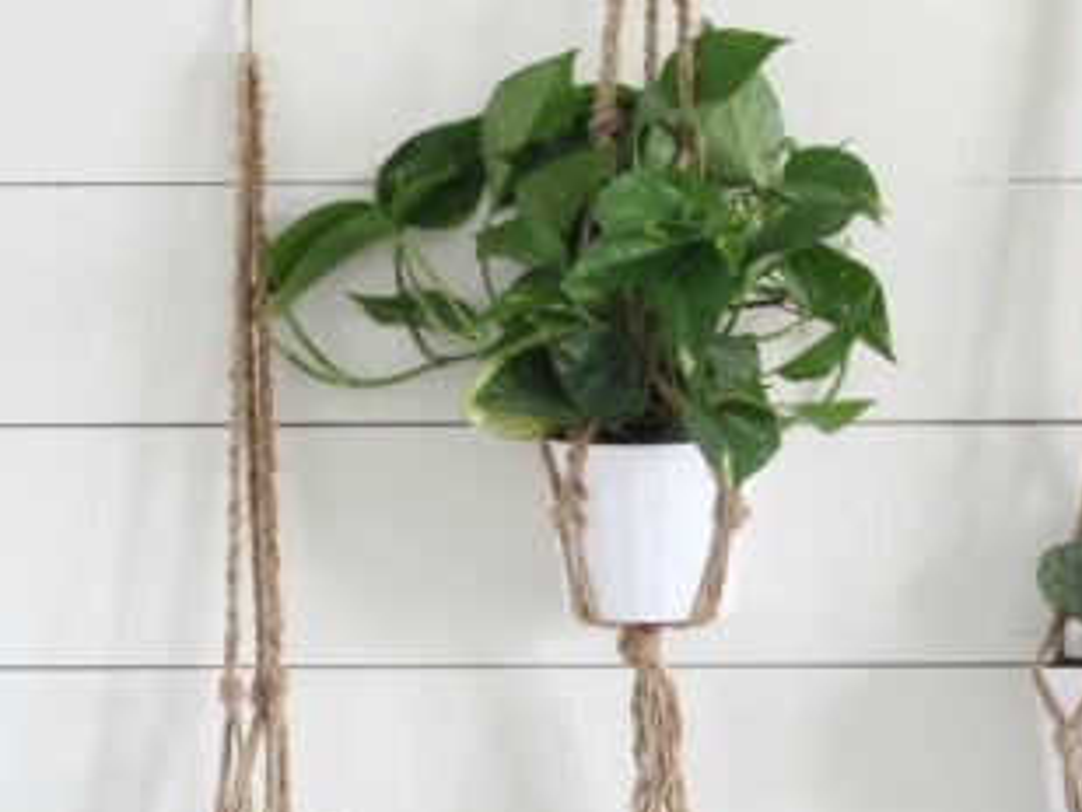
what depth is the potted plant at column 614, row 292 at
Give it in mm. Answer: ~1981 mm
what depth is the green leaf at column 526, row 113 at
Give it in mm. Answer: ~1991 mm
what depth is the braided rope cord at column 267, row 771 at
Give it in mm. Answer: ~2058 mm
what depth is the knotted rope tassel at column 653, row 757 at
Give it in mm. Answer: ~2046 mm
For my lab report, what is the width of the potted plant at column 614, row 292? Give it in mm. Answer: ~341 mm
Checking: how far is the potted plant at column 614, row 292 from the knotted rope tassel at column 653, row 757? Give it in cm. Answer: ~27.2 cm
